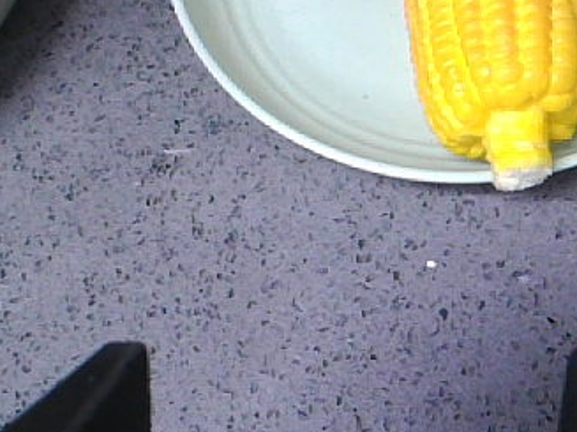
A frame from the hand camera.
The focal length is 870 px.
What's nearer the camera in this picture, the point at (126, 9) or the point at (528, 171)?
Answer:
The point at (126, 9) and the point at (528, 171) differ in depth, and the closer of them is the point at (528, 171).
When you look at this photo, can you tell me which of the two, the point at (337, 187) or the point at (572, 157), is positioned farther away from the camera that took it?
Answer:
Between the point at (337, 187) and the point at (572, 157), the object deeper in the scene is the point at (337, 187).
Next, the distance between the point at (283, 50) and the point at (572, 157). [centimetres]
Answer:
A straight line from the point at (283, 50) to the point at (572, 157) would be 9.9 cm long.
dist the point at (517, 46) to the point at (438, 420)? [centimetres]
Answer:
The vector from the point at (517, 46) to the point at (438, 420) has a length of 10.4 cm.
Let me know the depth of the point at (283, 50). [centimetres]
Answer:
Along the camera's viewing axis, the point at (283, 50) is 27.9 cm out.
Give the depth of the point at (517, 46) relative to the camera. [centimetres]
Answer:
Along the camera's viewing axis, the point at (517, 46) is 21.8 cm out.
